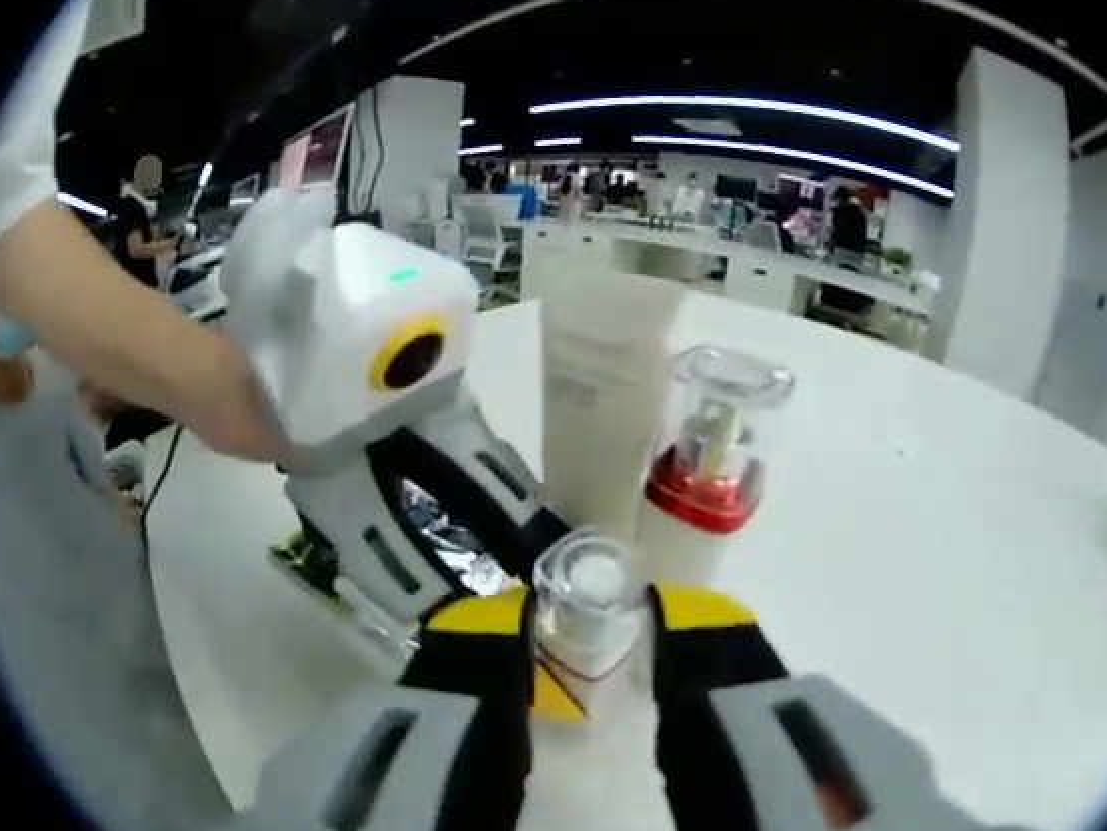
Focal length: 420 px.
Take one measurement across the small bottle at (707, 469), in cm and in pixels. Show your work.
Actual size ≈ 3.9 cm
Edges: (654, 456), (763, 484)
Apparent size = √((763 − 654)² + (484 − 456)²) = 113 px
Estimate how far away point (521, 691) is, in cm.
6.7
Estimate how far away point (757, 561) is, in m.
0.26
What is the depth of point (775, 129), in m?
4.18
